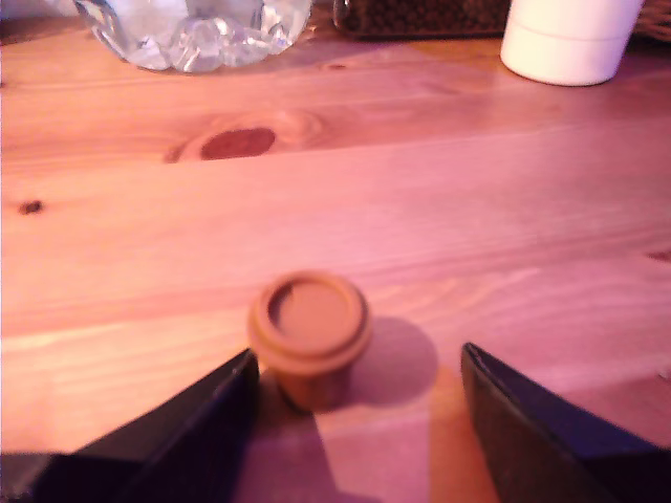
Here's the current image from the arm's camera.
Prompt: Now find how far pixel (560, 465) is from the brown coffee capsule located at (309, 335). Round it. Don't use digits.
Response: two inches

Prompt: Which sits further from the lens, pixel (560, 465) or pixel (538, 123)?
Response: pixel (538, 123)

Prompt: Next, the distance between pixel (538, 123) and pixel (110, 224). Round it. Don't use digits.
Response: eight inches

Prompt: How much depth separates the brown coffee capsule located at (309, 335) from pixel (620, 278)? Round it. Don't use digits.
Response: two inches

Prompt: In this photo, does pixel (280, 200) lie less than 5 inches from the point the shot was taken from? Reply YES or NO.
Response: NO

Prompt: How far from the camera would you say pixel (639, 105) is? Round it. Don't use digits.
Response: ten inches

